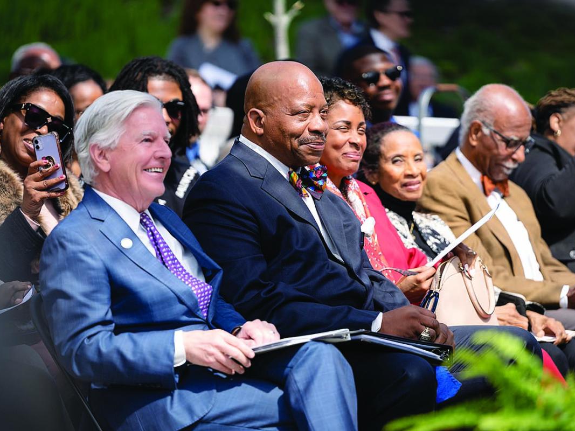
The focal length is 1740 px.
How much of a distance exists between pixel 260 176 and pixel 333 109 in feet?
6.61

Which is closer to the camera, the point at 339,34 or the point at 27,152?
the point at 27,152

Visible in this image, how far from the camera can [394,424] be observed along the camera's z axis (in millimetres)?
4468

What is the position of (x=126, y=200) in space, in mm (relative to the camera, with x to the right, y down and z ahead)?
(-649, -62, 7049)

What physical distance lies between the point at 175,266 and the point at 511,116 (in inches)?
211

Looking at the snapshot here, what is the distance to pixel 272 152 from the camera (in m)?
8.43

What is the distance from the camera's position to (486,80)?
25.9 meters

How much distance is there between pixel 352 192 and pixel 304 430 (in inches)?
139

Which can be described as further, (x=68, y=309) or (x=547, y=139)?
(x=547, y=139)

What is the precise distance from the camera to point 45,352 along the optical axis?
786 centimetres

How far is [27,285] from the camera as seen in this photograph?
289 inches

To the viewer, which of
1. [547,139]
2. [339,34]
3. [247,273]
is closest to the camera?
[247,273]

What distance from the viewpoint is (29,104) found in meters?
8.61

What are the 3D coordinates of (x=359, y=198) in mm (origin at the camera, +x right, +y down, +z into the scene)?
(409, -96, 9866)

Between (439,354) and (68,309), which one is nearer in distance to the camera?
(68,309)

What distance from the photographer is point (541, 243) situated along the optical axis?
12.1 meters

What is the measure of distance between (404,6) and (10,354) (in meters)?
10.3

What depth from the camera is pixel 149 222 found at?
7150 mm

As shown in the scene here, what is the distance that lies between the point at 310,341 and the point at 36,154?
2.08 m

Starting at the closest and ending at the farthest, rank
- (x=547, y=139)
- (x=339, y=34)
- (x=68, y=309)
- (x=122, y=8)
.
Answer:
(x=68, y=309) → (x=547, y=139) → (x=339, y=34) → (x=122, y=8)

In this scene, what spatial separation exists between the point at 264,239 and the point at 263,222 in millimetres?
78

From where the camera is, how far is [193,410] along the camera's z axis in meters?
6.46

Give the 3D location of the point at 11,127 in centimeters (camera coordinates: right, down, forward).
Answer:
(-138, -44, 871)
